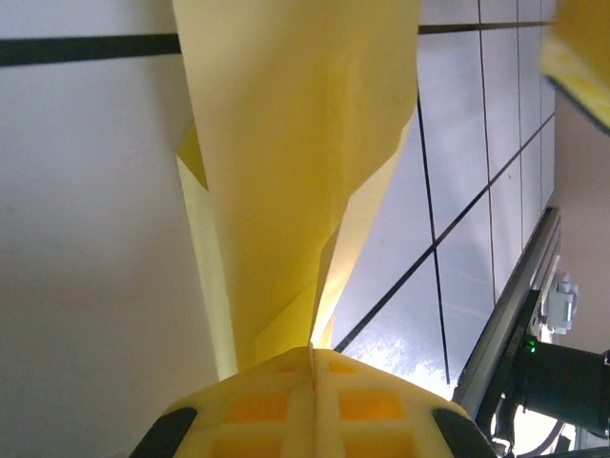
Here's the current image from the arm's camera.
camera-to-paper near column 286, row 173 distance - 103 mm
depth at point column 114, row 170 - 71 mm
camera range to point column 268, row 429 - 58 mm
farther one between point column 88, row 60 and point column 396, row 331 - Point column 396, row 331
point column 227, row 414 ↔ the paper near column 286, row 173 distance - 62 mm
